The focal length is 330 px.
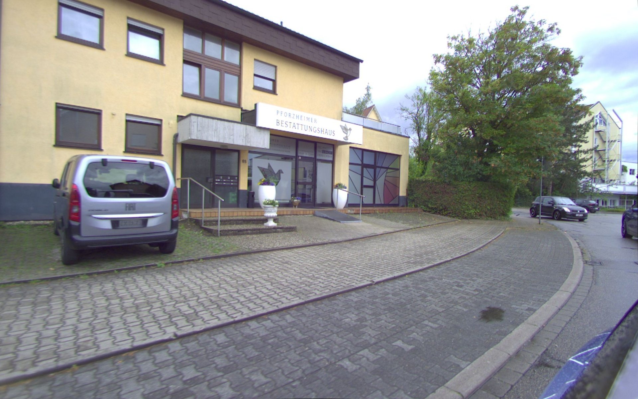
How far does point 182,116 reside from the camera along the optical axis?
34.6 ft

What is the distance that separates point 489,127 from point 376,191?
20.1 ft

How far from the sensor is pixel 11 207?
8236mm

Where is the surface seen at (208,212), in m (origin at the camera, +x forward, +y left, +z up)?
(10.24, 3.29, -0.51)

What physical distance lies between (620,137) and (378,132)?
60135 millimetres

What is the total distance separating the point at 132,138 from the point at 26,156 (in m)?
2.55

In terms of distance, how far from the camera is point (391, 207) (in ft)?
53.3

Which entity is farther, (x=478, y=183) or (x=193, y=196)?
(x=478, y=183)

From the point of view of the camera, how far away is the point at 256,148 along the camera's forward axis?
12839mm

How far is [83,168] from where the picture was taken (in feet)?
17.4

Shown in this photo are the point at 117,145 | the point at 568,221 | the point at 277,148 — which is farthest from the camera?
the point at 568,221

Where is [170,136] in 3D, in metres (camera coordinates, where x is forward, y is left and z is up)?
(10.68, 4.67, 1.85)

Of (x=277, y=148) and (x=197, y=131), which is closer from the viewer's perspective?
(x=197, y=131)

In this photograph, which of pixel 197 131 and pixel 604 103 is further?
pixel 604 103

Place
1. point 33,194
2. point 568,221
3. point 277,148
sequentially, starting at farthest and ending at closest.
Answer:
point 568,221 → point 277,148 → point 33,194

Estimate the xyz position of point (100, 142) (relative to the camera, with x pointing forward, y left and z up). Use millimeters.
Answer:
(9510, 6173, 1474)

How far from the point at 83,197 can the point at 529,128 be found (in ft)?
63.6

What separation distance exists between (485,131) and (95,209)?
16249 mm

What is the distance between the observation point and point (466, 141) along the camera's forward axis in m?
16.9

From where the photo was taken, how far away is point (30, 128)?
8464mm

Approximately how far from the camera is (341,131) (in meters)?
13.7

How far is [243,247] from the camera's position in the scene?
7186 millimetres

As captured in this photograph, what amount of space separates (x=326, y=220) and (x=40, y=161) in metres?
8.38
